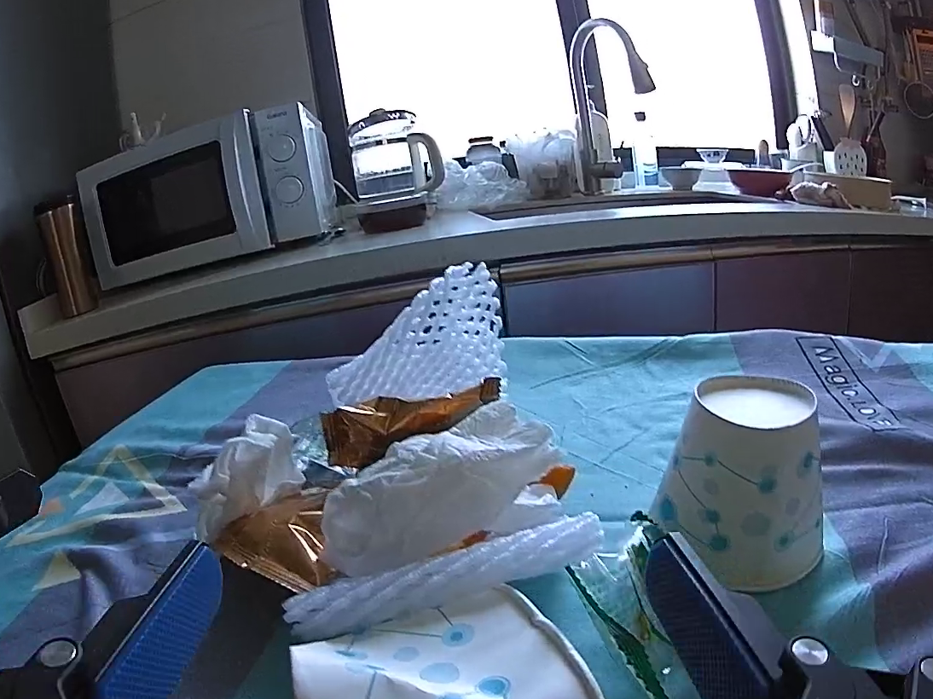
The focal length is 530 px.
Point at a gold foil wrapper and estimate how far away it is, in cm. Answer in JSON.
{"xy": [358, 434], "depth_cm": 25.5}
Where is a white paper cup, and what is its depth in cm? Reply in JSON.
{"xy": [742, 480], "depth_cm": 16.4}
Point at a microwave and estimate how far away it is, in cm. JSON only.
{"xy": [240, 184], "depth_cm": 74.8}
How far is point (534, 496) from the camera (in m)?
0.208
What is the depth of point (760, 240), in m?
0.683
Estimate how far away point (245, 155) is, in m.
0.742
